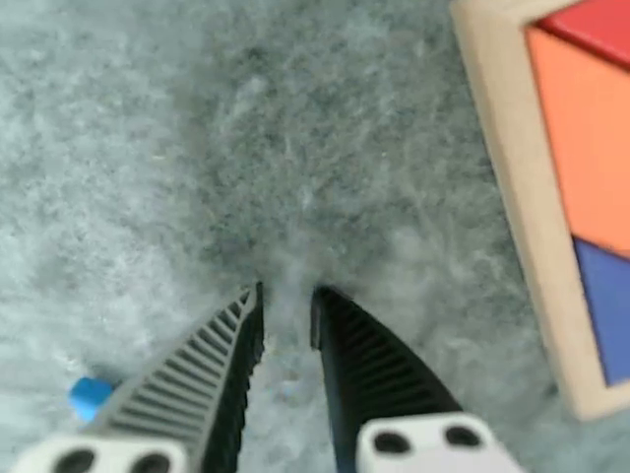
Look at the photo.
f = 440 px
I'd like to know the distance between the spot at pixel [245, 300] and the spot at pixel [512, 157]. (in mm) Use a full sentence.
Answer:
Measured point to point, the spot at pixel [245, 300] and the spot at pixel [512, 157] are 71 millimeters apart.
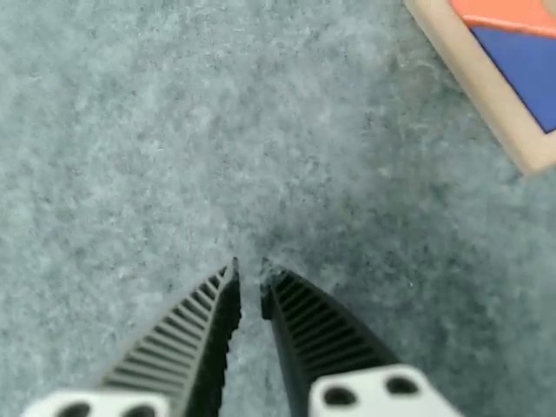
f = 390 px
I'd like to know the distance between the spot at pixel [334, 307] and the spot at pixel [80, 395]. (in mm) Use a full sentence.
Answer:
Measured point to point, the spot at pixel [334, 307] and the spot at pixel [80, 395] are 60 millimeters apart.
